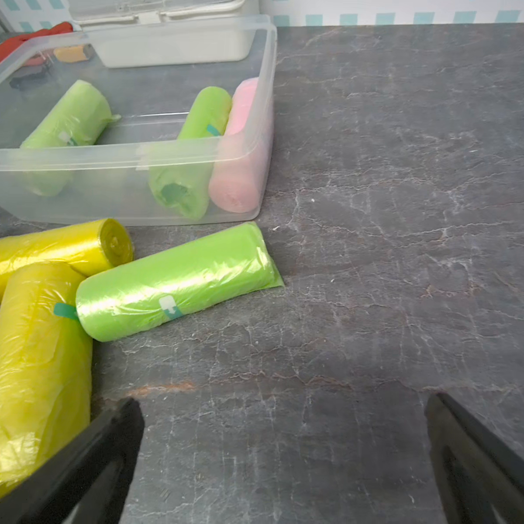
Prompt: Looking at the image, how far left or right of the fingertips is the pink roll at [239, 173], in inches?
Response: 1.4 inches to the left

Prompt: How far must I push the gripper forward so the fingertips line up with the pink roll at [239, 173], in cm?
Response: 17.2 centimetres

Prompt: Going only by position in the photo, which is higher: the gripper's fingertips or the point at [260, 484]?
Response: The gripper's fingertips

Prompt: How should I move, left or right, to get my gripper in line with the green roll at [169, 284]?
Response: Left

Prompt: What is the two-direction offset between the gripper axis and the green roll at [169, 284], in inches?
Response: 3.3 inches to the left, 1.0 inches down

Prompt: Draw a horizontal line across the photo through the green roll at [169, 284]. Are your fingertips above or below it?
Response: Below

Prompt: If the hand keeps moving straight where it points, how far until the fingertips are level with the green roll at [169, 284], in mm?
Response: 119 millimetres

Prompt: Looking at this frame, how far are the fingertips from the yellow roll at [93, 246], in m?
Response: 0.214 metres

